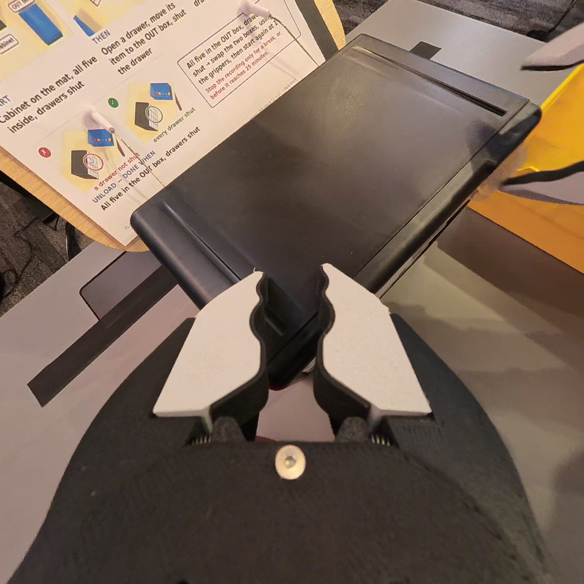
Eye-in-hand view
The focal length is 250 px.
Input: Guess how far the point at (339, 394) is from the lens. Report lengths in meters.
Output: 0.067
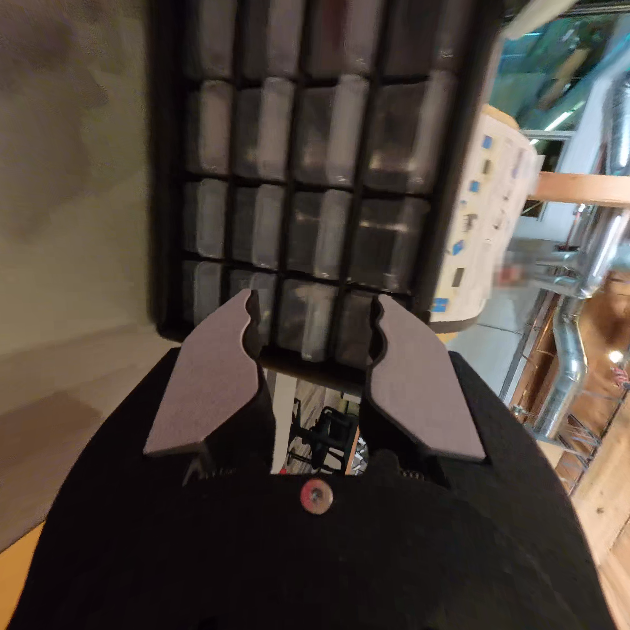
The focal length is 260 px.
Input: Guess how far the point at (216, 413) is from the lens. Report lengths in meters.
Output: 0.068
